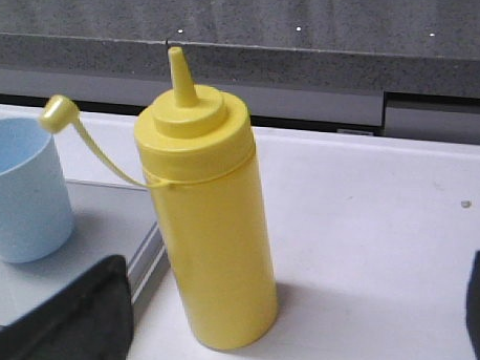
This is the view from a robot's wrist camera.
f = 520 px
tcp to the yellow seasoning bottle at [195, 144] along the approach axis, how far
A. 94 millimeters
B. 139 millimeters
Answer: B
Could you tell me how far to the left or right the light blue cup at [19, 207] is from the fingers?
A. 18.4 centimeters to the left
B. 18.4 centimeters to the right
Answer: A
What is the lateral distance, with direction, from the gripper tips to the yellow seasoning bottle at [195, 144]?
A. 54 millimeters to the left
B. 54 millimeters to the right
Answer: A
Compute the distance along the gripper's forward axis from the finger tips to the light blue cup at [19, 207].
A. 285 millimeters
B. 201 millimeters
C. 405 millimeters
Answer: B
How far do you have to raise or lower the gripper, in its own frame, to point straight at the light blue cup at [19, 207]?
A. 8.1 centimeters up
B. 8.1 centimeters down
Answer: B
